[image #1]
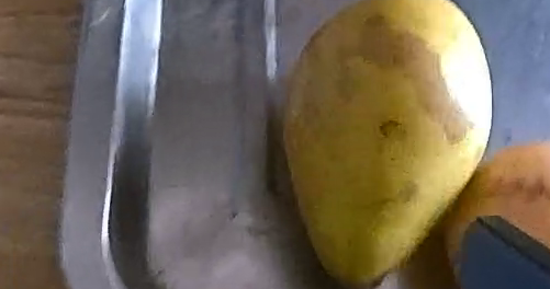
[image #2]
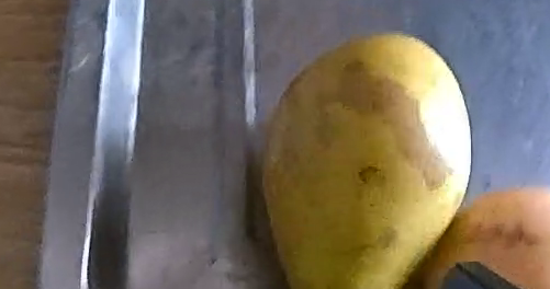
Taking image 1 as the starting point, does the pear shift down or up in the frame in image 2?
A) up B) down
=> B) down
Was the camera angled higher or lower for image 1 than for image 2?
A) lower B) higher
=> A) lower
